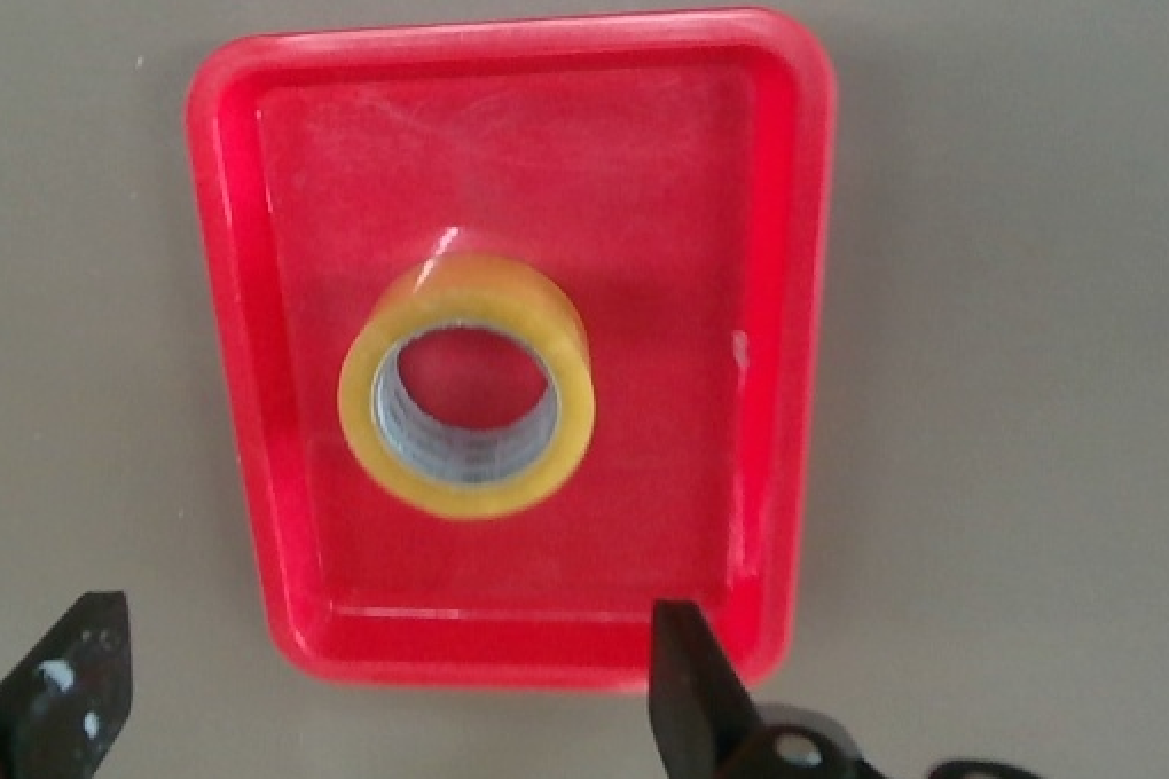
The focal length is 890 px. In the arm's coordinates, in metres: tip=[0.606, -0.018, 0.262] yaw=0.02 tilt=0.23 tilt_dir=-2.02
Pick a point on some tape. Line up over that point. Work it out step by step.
Tape: pixel (471, 386)
Spot straight below the gripper: (488, 244)
Offset right in the picture ≈ -0.008 m
Offset up in the picture ≈ -0.073 m
Picture right, in the arm's axes = (cos(yaw), sin(yaw)) = (cos(0.02), sin(0.02)) = (1.000, 0.020)
Picture up, in the arm's axes = (-sin(yaw), cos(yaw)) = (-0.020, 1.000)
Move = offset right × picture right + offset up × picture up = -0.008 × (1.000, 0.020) + (-0.073) × (-0.020, 1.000) = (-0.007, -0.073) m
New position = tip + move = (0.606, -0.018) + (-0.007, -0.073) = (0.599, -0.091) m
Distance to move = √((-0.007)² + (-0.073)²) = 0.073 m
Lined up before moving (within 0.02 m)? 0.073 ≥ 0.02, so no
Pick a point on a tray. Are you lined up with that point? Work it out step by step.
Tray: pixel (248, 431)
Spot straight below the gripper: (488, 244)
Offset right in the picture ≈ -0.116 m
Offset up in the picture ≈ -0.090 m
Picture right, in the arm's axes = (cos(yaw), sin(yaw)) = (cos(0.02), sin(0.02)) = (1.000, 0.020)
Picture up, in the arm's axes = (-sin(yaw), cos(yaw)) = (-0.020, 1.000)
Move = offset right × picture right + offset up × picture up = -0.116 × (1.000, 0.020) + (-0.090) × (-0.020, 1.000) = (-0.114, -0.092) m
New position = tip + move = (0.606, -0.018) + (-0.114, -0.092) = (0.492, -0.110) m
Distance to move = √((-0.114)² + (-0.092)²) = 0.146 m
Lined up (within 0.02 m)? 0.146 ≥ 0.02, so no
